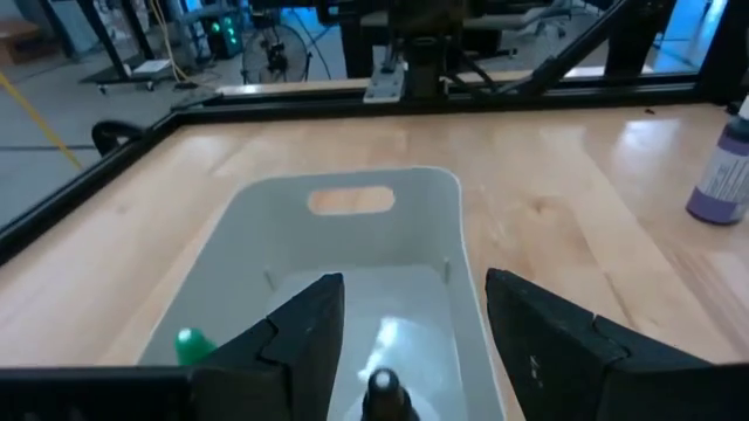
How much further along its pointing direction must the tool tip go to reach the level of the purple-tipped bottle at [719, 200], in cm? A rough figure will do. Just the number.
17

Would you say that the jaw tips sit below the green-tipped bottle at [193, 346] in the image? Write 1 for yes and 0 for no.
0

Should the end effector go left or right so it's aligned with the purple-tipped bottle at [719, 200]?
right

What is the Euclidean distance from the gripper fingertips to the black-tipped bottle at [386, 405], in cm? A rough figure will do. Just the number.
4

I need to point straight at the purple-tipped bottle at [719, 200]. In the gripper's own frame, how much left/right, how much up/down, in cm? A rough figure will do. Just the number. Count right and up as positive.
24, -3

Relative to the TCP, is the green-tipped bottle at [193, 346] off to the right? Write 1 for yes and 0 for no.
0

